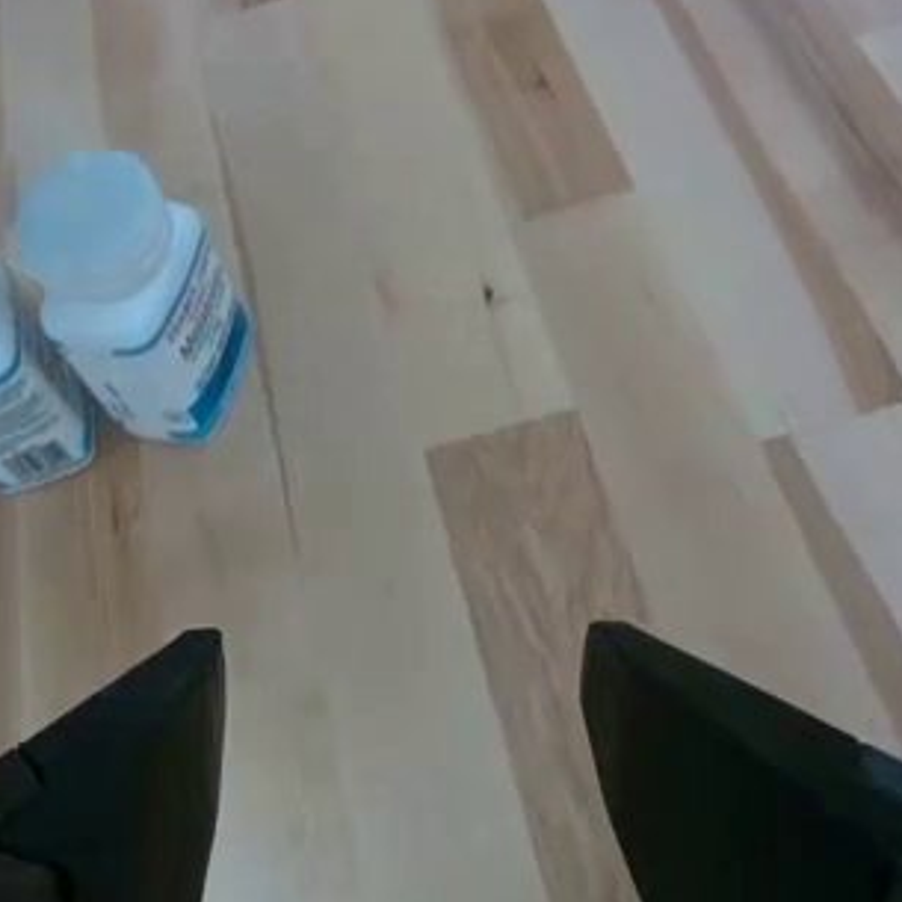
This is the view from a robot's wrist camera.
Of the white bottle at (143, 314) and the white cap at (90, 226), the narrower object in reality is the white cap.
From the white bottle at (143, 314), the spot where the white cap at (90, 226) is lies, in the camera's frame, 11 mm to the left, 20 mm up and 13 mm back.
